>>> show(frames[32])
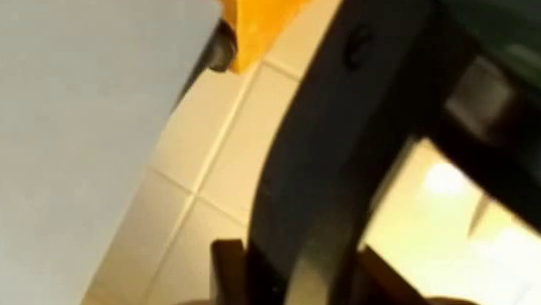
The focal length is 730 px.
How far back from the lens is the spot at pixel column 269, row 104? Its depth is about 54.5 centimeters.
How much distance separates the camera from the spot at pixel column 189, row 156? I'd estimate 56.6 centimeters.
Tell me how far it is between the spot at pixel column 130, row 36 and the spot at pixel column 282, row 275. I get 6.3 centimeters.
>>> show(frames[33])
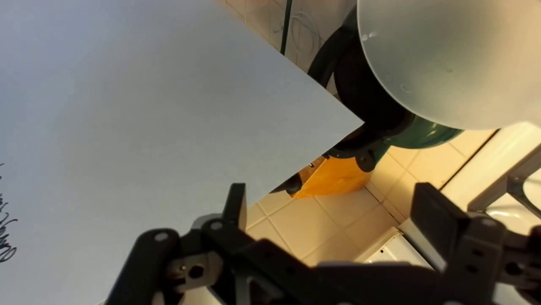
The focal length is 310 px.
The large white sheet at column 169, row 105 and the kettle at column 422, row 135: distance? It's about 30.5 centimeters.
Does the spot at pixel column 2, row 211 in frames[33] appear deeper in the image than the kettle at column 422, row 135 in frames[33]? No
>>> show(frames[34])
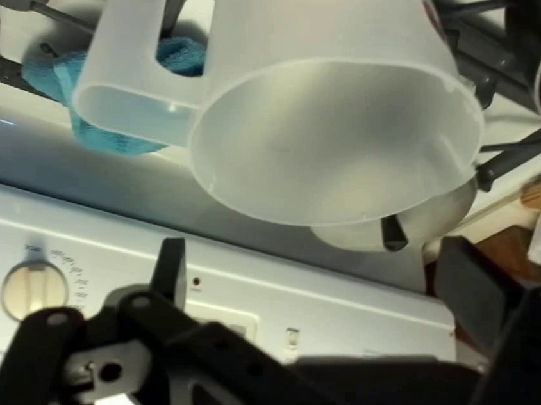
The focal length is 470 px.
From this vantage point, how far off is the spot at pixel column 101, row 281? It's about 40.5 centimeters away.
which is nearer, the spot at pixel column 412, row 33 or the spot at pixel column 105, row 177 The spot at pixel column 412, row 33, by the look of it.
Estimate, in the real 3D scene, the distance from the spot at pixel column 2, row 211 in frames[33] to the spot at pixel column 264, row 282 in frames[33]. roughly 33.6 centimeters
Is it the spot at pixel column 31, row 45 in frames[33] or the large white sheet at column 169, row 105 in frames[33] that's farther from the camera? The spot at pixel column 31, row 45 in frames[33] is further away.
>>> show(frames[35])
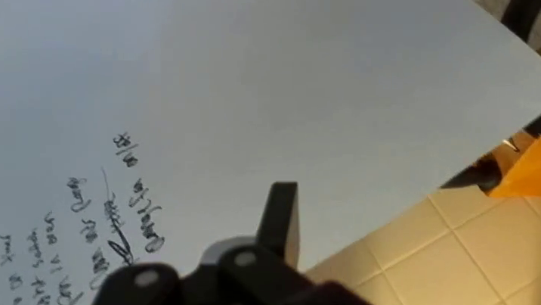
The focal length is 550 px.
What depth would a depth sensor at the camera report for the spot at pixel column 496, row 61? 41.8 centimeters.
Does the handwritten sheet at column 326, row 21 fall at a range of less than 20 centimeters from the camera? No
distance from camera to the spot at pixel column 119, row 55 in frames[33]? About 40.9 centimeters.
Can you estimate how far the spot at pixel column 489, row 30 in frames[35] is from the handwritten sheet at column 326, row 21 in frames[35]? Estimated: 15.1 centimeters.
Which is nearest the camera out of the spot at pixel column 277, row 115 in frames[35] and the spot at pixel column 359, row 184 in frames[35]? That's the spot at pixel column 359, row 184 in frames[35].
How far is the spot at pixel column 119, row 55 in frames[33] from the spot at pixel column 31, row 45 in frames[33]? The distance is about 13.3 centimeters.
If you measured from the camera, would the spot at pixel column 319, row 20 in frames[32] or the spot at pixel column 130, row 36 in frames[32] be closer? The spot at pixel column 130, row 36 in frames[32] sits closer.
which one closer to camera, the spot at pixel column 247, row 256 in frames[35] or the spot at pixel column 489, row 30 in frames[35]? The spot at pixel column 247, row 256 in frames[35] is in front.
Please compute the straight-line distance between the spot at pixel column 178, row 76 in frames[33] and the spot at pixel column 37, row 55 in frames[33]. Looks like 20.6 centimeters.
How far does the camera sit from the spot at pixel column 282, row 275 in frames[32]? Depth: 13.6 centimeters.
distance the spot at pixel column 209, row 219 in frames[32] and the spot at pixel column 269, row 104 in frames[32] It comes to 10.0 centimeters.
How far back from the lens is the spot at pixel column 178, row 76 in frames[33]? Depth: 37.9 centimeters.
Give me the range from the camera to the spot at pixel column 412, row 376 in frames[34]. The camera is 9.5 centimeters from the spot at pixel column 412, row 376 in frames[34].
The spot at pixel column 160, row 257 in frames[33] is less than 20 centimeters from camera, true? Yes
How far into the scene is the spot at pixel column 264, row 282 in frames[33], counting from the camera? The spot at pixel column 264, row 282 in frames[33] sits about 8.4 centimeters away.
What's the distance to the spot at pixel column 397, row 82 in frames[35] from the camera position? It's 44.6 centimeters away.
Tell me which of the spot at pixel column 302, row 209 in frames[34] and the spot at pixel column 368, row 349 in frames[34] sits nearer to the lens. The spot at pixel column 302, row 209 in frames[34], it seems.
